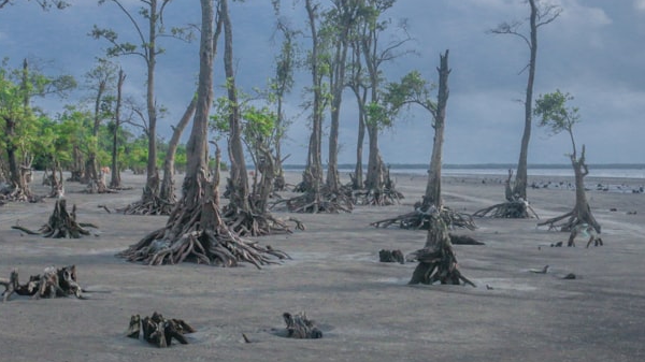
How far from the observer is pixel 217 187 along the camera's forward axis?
16.7m

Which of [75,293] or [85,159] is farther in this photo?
[85,159]

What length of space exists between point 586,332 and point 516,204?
23.2 m

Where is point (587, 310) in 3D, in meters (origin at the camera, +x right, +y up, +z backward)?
(3.78, -1.85, -11.41)

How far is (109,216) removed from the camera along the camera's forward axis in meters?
28.8

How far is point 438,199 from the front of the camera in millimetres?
29154

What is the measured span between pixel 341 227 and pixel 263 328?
1673cm

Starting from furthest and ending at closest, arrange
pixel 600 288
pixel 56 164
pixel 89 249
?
pixel 56 164, pixel 89 249, pixel 600 288

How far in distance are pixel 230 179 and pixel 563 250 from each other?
32.8 ft

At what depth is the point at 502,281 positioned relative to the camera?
46.6 ft

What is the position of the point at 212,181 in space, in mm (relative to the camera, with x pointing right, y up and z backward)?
(-2553, -1, -16939)

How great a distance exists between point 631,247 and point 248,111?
1274 cm

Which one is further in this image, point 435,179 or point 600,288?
point 435,179

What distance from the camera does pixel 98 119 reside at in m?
50.1

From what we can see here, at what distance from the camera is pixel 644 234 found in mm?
25309

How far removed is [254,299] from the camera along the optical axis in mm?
11680

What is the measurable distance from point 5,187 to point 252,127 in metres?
18.2

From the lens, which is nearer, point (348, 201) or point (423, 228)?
point (423, 228)

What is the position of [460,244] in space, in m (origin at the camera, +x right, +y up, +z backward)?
(3.64, -1.67, -20.60)

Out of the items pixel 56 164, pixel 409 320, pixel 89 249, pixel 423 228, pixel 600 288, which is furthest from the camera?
pixel 56 164

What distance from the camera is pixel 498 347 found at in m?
8.90

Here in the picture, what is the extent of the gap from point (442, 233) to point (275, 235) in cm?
1001

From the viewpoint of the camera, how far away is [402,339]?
9.08 metres
